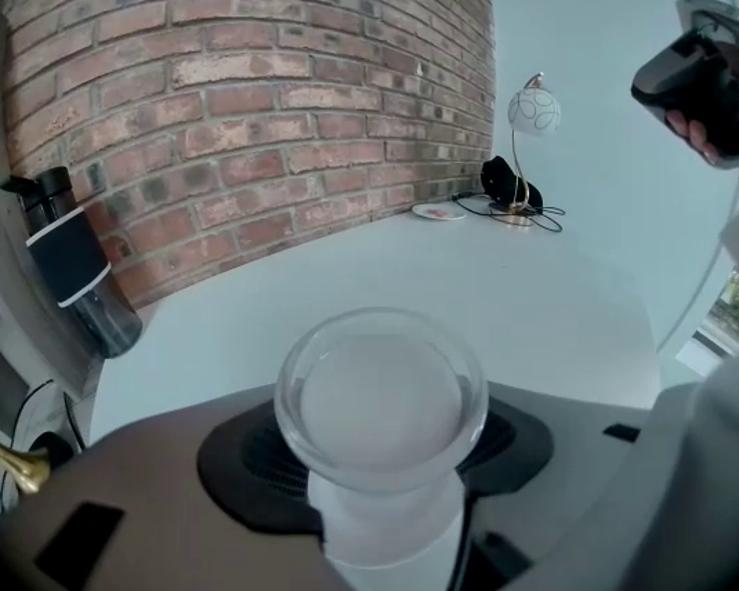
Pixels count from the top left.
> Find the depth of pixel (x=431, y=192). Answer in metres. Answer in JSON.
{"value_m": 0.590}
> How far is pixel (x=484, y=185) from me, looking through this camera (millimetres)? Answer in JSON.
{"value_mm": 635}
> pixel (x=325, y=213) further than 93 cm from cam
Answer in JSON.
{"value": false}
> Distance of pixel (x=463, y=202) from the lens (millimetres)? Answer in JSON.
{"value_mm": 639}
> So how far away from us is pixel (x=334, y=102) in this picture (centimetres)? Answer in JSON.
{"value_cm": 30.0}
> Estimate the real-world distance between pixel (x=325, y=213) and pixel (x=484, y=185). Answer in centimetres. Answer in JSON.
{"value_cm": 60.2}
